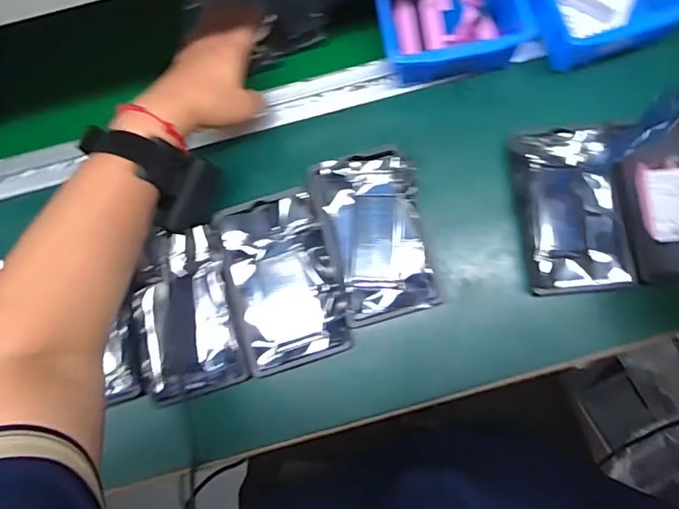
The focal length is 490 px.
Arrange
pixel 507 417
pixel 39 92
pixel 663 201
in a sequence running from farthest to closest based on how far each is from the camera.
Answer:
1. pixel 39 92
2. pixel 507 417
3. pixel 663 201

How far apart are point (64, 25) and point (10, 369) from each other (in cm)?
41.9

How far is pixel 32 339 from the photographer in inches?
12.58

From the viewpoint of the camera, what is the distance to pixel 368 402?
1.466ft

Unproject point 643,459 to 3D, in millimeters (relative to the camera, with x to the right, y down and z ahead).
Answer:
(445, 297, 699)

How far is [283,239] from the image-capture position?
47.4cm

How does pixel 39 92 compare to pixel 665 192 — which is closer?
pixel 665 192

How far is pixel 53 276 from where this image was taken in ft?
1.101

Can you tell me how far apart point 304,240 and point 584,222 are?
266mm

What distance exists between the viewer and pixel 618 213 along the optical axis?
1.435 ft

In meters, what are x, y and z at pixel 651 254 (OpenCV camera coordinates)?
(0.287, 0.000, 0.426)

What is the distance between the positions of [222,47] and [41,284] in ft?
0.767

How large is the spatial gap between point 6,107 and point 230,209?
0.939ft

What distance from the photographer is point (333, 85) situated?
50.2 centimetres

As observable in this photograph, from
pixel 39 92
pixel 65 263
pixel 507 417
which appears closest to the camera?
pixel 65 263

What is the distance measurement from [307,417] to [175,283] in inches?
6.87

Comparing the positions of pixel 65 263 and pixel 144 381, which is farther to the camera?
pixel 144 381

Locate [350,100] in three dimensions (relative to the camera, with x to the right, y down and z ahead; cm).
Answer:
(1.2, -16.1, 49.8)

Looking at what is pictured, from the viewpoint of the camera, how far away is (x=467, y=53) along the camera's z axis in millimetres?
429

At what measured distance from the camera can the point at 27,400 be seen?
313 millimetres

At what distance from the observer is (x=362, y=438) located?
0.563 meters

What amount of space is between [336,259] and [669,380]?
0.631 m
